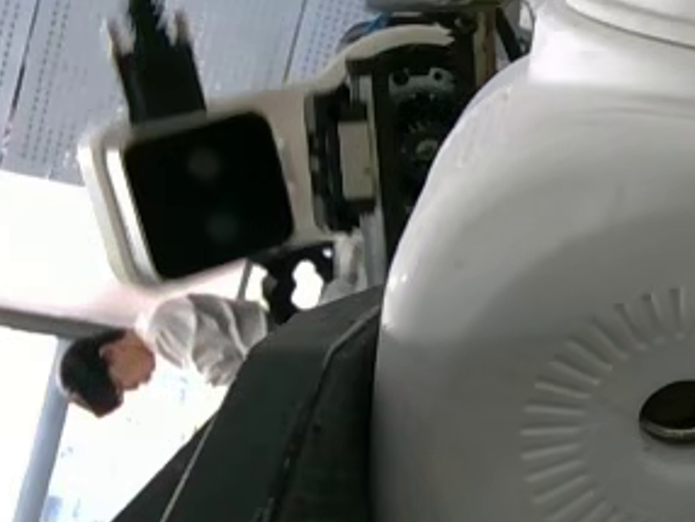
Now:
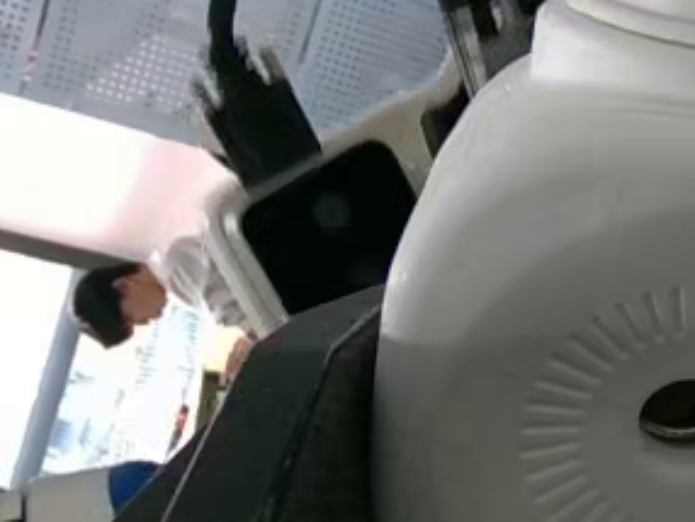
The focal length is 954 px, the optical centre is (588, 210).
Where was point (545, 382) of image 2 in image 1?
moved
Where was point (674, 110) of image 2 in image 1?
moved
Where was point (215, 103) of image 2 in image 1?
moved
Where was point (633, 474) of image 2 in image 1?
moved
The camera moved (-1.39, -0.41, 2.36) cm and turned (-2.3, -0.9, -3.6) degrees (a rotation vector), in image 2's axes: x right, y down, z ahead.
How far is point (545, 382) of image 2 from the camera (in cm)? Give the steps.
Same point in image 1: it moved, so can't triangulate
Depth by eye ≈ 7.9 cm
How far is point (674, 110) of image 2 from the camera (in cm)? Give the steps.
Same point in image 1: it moved, so can't triangulate
Depth by eye ≈ 7.7 cm
